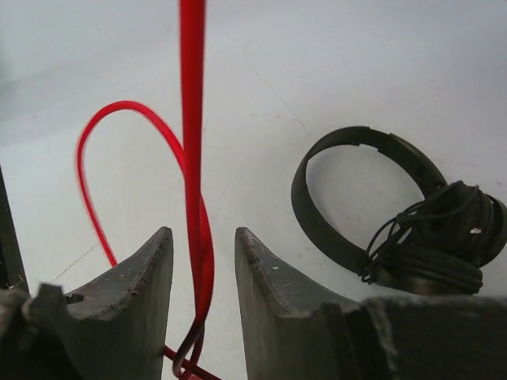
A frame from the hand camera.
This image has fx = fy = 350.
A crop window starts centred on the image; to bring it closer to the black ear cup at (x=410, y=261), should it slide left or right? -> right
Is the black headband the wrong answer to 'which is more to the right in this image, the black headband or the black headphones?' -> yes
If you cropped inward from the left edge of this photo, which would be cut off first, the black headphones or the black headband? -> the black headband
